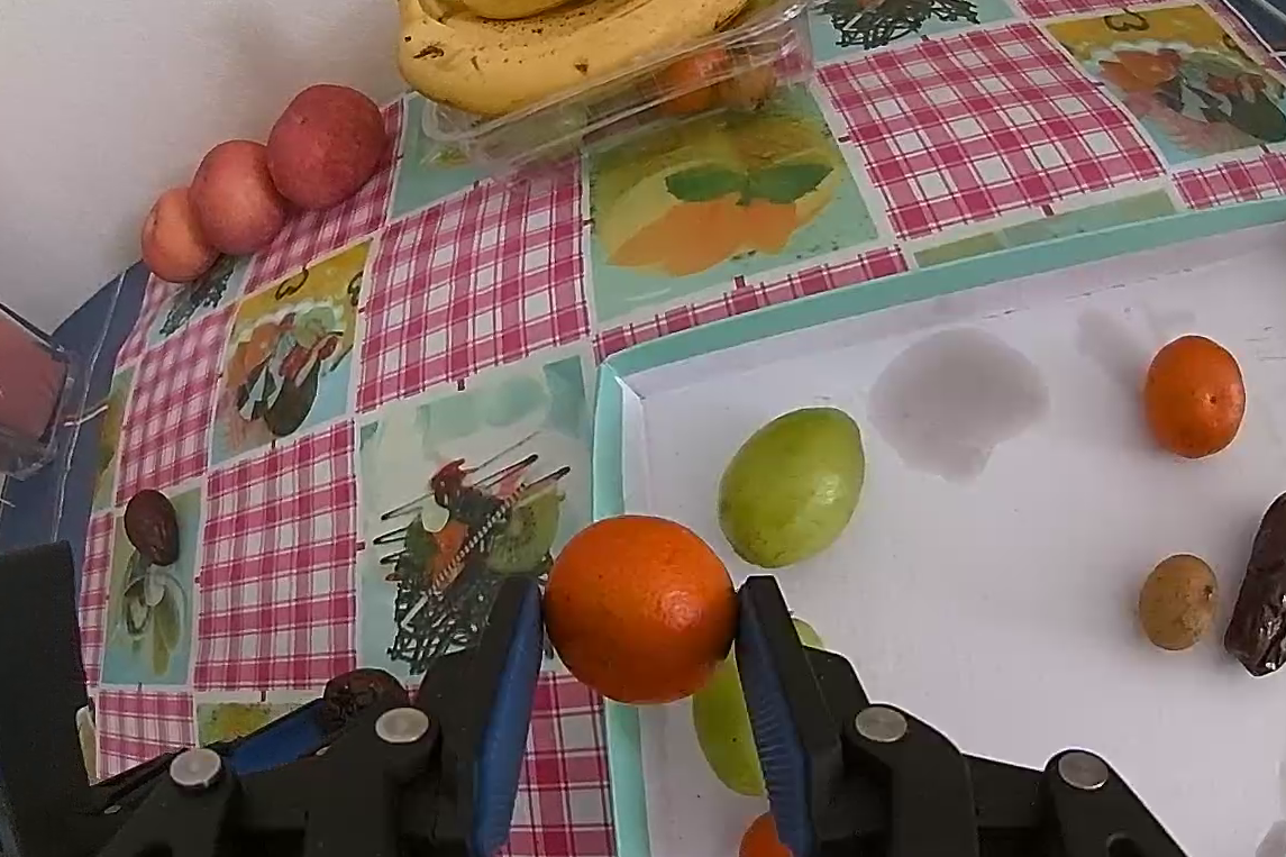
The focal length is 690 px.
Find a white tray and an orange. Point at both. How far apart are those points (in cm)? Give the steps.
White tray: at (1029, 547), depth ≈ 17.6 cm
Orange: at (641, 609), depth ≈ 10.7 cm
Gap across the image ≈ 11.5 cm
Depth gap = 17.6 - 10.7 = 6.9 cm
Distance = sqrt(gap across the image^2 + depth gap^2) = sqrt(11.5^2 + 6.9^2) = 13.4 cm
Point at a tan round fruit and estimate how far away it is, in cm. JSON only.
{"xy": [1177, 603], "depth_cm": 13.4}
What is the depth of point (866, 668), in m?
0.182
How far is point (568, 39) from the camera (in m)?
0.250
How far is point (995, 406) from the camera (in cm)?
19.5
